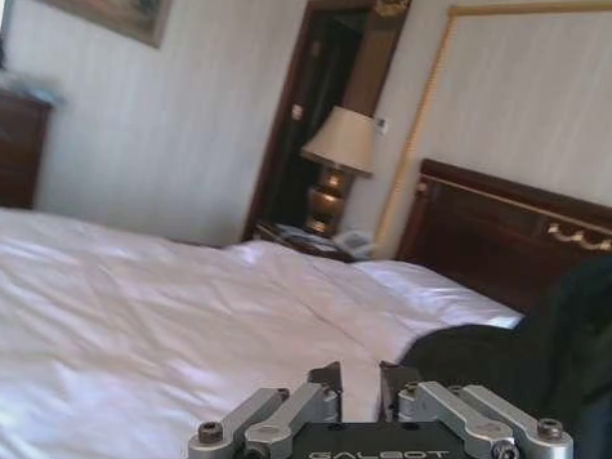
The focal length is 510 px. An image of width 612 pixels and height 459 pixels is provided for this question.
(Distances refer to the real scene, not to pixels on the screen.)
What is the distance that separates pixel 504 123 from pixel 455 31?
2.173ft

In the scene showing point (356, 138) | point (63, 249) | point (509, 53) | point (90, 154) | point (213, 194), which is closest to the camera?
point (63, 249)

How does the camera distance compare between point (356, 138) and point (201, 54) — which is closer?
point (356, 138)

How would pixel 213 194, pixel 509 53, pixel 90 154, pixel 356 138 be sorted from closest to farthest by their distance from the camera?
pixel 509 53
pixel 356 138
pixel 90 154
pixel 213 194

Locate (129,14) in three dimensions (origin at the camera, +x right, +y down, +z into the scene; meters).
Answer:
(-1.119, -1.363, 3.381)

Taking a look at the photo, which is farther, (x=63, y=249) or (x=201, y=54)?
(x=201, y=54)

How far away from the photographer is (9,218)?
5.018 ft

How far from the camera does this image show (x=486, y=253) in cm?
228.2

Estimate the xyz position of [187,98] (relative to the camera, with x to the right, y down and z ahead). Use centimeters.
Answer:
(-83.9, -92.8, 373.7)

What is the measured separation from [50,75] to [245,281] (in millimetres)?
2389

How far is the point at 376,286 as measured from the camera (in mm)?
1907

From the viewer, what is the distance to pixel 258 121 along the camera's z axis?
13.375 ft

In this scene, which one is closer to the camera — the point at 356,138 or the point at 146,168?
the point at 356,138

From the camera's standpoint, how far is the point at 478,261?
90.92 inches

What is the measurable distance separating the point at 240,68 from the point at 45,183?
5.157ft

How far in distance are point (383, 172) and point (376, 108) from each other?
42.3 centimetres

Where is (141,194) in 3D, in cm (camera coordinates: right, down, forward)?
(-118.5, -25.1, 376.2)

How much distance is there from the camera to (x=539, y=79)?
2259 millimetres

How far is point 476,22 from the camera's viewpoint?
260.9 cm

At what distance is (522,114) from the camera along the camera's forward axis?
2.301 metres

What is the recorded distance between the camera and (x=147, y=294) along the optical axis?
126.3 cm

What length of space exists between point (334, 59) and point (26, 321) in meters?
3.509

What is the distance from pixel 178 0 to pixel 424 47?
1716 mm
